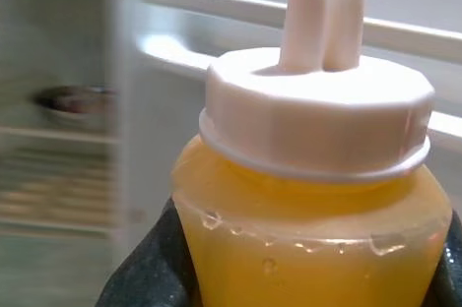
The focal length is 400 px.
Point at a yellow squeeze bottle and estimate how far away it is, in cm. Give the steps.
Position in the image: (315, 214)
Edges: (175, 200), (421, 163)
Size in pixels = sqrt((421 - 175)**2 + (200 - 163)**2) = 249 px
Real size ~ 3.9 cm
Distance = focal length * real size / size in pixels = 400 * 3.9 / 249 = 6.3 cm
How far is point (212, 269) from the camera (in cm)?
6.0
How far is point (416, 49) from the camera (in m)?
0.211
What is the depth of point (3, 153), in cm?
80.9
